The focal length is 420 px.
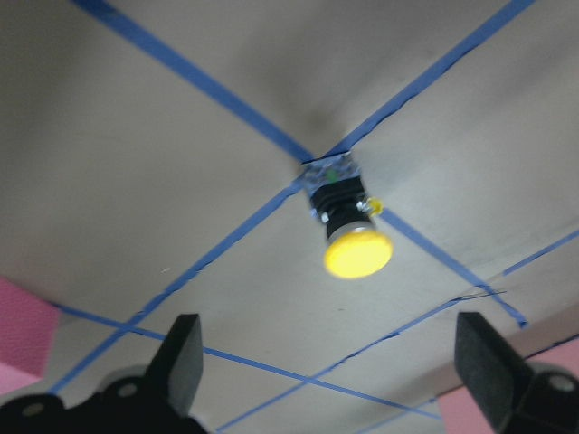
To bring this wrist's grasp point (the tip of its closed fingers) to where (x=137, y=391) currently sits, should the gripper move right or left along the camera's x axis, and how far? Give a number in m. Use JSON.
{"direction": "left", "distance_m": 0.048}

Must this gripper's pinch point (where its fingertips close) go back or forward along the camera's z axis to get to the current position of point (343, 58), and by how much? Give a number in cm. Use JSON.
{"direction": "forward", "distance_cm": 6.3}

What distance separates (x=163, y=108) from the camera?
0.751 feet

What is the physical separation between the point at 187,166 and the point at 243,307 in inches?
6.67

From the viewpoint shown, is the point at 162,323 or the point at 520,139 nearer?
the point at 520,139

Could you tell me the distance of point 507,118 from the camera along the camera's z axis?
269mm

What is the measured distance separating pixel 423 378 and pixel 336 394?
121 millimetres

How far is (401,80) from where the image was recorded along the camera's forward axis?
0.778 ft

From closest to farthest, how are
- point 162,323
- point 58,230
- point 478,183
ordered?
point 58,230
point 478,183
point 162,323

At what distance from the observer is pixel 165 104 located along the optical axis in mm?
227

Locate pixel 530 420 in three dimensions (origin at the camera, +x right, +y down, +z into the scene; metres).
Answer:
(0.044, 0.039, 0.079)

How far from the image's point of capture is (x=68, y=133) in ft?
0.759

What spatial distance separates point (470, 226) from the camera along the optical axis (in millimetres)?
346

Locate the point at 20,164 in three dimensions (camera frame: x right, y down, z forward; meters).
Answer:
(-0.158, -0.030, 0.241)

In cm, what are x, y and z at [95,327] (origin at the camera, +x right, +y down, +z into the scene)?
(-17.7, 9.9, 37.2)

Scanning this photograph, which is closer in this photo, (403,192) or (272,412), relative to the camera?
(403,192)

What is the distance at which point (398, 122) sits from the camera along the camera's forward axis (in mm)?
259

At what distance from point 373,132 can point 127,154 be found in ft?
0.484

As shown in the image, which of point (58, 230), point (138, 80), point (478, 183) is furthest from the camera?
point (478, 183)

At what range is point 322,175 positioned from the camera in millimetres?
264

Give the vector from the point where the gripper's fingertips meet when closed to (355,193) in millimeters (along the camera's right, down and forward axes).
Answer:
(23, -51, 89)

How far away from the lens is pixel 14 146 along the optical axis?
0.232 meters

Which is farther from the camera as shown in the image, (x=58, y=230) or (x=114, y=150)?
(x=58, y=230)

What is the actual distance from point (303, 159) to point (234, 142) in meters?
0.045

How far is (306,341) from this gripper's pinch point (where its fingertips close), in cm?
30.4

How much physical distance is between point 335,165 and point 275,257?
0.340ft

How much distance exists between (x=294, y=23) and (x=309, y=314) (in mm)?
277
